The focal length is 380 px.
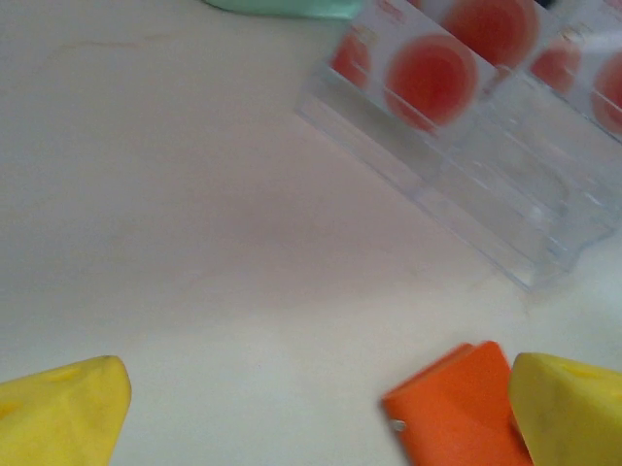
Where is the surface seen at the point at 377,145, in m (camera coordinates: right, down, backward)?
(0.046, -0.060, -0.264)

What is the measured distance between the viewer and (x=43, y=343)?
0.579ft

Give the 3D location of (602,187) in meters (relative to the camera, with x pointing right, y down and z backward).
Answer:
(0.182, -0.028, -0.236)

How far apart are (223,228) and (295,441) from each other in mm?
118

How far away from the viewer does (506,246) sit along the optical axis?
0.862 ft

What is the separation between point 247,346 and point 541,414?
0.145 meters

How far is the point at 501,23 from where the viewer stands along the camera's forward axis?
8.28 inches

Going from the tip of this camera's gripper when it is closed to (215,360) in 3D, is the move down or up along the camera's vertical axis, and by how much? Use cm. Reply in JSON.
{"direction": "down", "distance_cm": 3.0}

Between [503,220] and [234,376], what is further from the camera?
[503,220]

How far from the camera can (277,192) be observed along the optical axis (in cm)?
23.3

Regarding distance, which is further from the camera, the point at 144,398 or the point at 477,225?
the point at 477,225

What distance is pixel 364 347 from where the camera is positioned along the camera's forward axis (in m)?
0.214

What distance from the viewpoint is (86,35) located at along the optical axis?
0.781ft

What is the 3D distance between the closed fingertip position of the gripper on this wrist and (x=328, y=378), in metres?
0.118

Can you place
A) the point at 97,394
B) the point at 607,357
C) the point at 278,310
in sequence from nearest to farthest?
the point at 97,394
the point at 278,310
the point at 607,357

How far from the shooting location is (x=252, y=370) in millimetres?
195

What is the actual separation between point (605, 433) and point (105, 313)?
196mm

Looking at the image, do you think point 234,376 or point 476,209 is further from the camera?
point 476,209

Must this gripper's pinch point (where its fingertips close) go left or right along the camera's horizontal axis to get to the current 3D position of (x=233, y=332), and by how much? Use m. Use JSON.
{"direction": "left", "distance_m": 0.042}

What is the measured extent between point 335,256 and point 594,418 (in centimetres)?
16.7

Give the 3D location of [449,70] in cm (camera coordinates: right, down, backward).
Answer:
(8.1, -9.5, -22.2)

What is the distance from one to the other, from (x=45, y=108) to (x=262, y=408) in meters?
0.205

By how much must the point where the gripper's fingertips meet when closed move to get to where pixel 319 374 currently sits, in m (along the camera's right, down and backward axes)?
(0.003, 0.040, -0.109)

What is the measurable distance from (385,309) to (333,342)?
0.123ft

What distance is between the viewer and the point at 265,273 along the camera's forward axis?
21.4cm

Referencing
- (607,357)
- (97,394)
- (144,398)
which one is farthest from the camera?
(607,357)

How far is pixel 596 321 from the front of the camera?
0.852 feet
